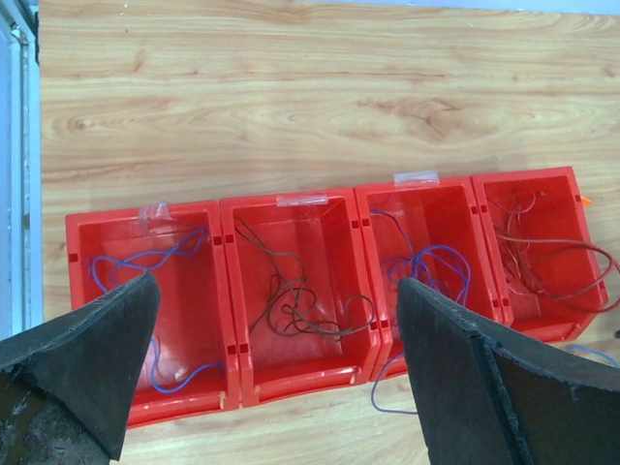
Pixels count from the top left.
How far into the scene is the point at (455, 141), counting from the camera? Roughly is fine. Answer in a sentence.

It's about 0.51 m away.

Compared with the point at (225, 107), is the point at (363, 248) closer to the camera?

Yep

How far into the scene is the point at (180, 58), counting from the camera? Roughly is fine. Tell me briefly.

Approximately 0.44 m.

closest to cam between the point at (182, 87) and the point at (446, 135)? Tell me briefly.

Going with the point at (182, 87).

